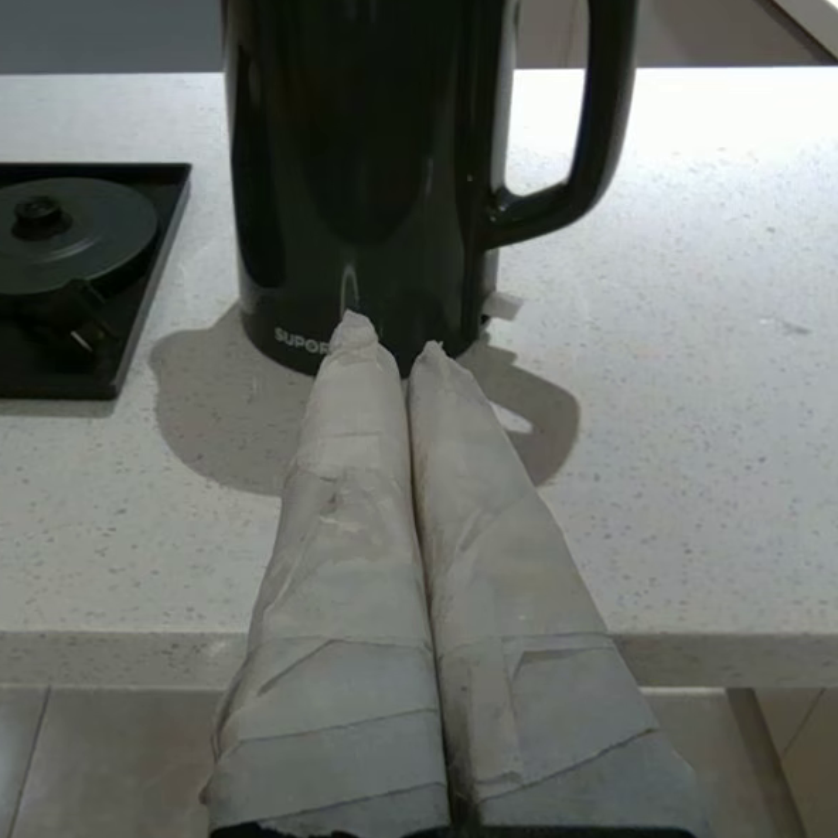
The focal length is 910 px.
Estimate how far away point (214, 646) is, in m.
0.357
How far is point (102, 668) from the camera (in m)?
0.364
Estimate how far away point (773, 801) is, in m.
1.084
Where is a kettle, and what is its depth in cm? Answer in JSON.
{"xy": [367, 14], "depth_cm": 35.2}
